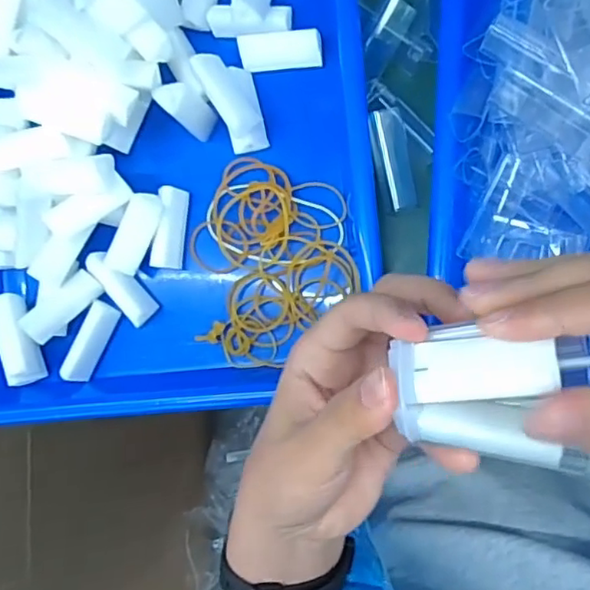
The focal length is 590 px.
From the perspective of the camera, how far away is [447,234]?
0.297m

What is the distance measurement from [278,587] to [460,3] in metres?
0.297

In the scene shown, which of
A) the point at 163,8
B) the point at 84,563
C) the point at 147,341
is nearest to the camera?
the point at 163,8

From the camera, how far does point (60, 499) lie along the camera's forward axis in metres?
0.650

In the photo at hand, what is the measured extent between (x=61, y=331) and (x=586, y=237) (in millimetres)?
296

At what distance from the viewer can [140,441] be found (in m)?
0.762

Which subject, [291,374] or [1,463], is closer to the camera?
[291,374]

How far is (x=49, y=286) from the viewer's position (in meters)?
0.353

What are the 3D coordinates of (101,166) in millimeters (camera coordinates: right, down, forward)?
(-98, -67, 324)

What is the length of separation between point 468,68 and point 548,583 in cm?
27.4

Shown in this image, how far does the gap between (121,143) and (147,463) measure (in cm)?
50.8

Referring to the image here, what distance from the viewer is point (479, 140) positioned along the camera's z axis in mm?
292

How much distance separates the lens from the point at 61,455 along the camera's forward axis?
0.656m

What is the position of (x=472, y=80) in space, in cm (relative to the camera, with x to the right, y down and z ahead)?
(9.1, -10.9, 29.2)

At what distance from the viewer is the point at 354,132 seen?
31.1 cm

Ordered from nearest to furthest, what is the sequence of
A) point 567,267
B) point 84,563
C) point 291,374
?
point 567,267, point 291,374, point 84,563

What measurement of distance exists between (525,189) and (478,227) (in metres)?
0.031

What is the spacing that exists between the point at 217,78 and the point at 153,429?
1.824ft

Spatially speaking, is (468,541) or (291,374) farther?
(468,541)

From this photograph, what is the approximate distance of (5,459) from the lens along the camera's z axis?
0.588 metres

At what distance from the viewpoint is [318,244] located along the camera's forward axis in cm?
32.8

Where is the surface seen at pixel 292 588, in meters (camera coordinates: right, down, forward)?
(0.000, 0.133, 0.270)

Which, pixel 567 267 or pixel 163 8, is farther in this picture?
pixel 163 8
